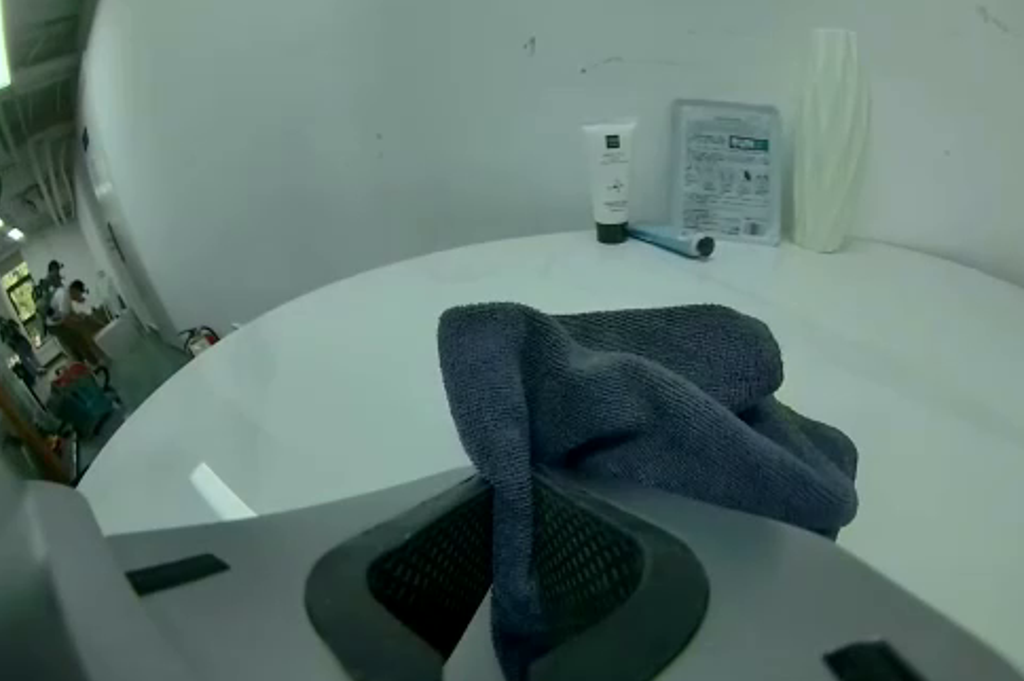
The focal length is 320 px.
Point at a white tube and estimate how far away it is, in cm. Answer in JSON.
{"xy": [606, 185], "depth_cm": 28.0}
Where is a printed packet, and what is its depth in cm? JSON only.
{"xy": [722, 172], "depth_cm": 27.3}
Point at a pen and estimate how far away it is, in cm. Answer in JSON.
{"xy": [671, 235], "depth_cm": 27.2}
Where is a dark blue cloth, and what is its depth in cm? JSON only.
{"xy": [654, 392], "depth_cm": 10.1}
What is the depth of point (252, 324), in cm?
27.2
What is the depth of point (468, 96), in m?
0.342
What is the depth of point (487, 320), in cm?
10.5
